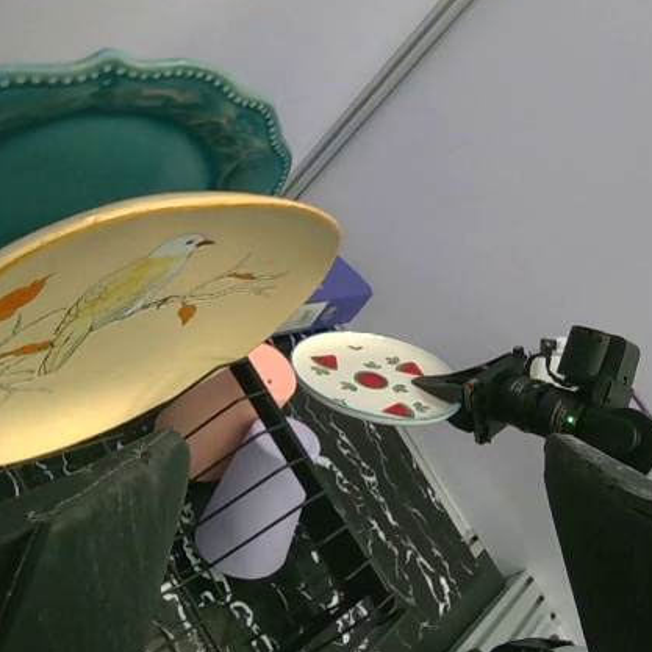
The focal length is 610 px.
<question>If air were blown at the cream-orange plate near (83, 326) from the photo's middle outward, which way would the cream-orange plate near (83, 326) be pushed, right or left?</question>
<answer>left</answer>
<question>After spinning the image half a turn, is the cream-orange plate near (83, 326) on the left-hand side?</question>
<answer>no</answer>
